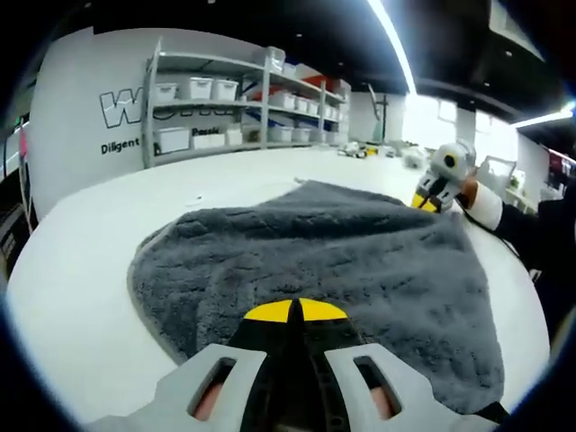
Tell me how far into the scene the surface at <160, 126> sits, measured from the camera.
about 1812mm
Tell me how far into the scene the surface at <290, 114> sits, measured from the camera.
about 3501mm
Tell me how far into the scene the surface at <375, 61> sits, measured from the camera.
about 2881mm
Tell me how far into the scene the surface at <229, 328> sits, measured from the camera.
about 94mm
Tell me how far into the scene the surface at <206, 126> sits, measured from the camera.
about 2345mm
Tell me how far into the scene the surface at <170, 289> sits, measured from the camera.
about 109mm
